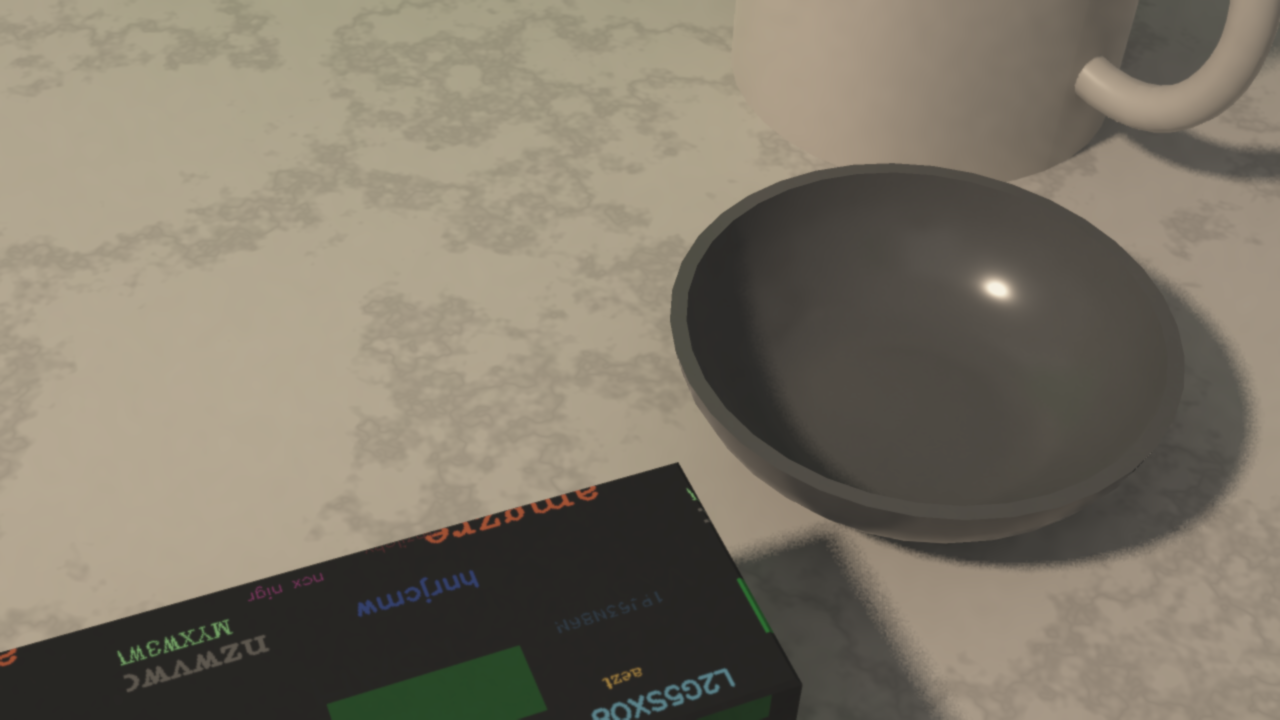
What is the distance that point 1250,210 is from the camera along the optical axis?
0.386 metres

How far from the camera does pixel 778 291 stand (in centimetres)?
34.4

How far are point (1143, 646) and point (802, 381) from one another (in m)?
0.081

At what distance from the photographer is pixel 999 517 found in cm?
28.3

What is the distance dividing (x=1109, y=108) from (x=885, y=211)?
0.062 m

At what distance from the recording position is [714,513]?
0.317 metres

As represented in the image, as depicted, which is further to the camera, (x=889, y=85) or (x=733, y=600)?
(x=889, y=85)

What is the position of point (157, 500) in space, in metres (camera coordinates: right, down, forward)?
(-0.087, 0.025, 0.315)

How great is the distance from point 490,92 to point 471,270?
6.2 cm

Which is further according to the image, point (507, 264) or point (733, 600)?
point (507, 264)

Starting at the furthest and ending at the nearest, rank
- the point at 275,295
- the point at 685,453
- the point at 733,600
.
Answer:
the point at 275,295 → the point at 685,453 → the point at 733,600

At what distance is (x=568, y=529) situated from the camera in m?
0.263

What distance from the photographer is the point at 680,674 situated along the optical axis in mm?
245

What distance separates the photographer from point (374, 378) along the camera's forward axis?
339 millimetres

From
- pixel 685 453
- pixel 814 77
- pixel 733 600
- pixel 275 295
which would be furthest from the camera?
pixel 814 77

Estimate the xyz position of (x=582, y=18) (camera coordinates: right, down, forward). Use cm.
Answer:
(-1.4, -8.4, 42.9)

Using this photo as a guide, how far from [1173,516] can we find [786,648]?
8.0 centimetres

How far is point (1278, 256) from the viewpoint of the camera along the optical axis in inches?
14.76

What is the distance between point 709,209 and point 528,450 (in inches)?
3.18

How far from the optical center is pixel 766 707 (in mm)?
246

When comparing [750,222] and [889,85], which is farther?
[889,85]

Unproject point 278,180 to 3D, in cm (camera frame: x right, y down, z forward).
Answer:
(-7.9, -3.9, 38.0)

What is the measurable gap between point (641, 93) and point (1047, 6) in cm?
9.8
